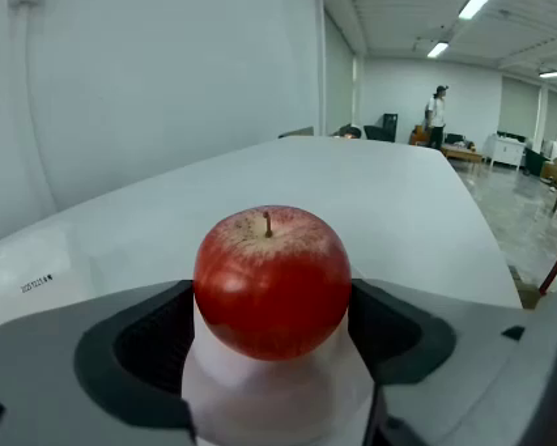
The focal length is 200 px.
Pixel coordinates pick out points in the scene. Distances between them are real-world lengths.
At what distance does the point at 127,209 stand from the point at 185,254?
0.564ft

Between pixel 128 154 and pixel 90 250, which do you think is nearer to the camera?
pixel 90 250

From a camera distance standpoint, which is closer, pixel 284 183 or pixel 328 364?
pixel 328 364

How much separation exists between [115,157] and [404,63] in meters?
6.32

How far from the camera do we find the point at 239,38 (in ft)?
1.92

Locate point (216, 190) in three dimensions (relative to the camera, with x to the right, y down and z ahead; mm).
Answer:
(-106, -54, 322)

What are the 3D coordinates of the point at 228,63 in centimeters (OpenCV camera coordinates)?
(-19.3, -60.9, 59.0)

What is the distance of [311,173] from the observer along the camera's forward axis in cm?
37.4

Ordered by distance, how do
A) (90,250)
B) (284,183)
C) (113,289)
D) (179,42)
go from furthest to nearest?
(179,42)
(284,183)
(90,250)
(113,289)

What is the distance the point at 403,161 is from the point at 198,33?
2.443 feet

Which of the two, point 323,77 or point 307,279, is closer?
point 307,279

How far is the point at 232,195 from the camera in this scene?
0.980 feet

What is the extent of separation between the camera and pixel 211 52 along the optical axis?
509mm

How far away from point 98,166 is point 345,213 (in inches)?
21.49

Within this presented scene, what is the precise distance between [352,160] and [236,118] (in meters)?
0.54

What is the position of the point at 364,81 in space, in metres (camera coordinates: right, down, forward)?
(2.378, -3.706, 4.225)

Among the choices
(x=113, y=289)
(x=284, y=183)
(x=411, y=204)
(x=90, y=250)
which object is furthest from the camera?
(x=284, y=183)

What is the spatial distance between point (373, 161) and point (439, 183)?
16.6 cm

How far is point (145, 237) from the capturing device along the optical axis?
0.676 ft

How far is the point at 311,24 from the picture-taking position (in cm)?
109.7

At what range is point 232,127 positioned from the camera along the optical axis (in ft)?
2.40

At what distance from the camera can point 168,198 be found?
29.7cm

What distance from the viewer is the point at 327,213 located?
0.24m
